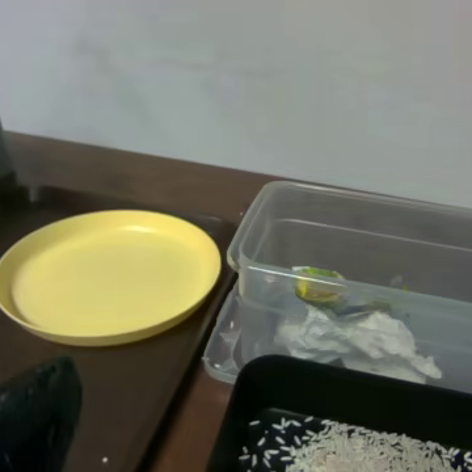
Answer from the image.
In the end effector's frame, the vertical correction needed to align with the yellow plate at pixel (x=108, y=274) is 12.1 cm down.
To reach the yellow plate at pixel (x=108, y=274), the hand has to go left.
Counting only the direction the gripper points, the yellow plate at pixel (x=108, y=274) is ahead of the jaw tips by 26.0 cm.
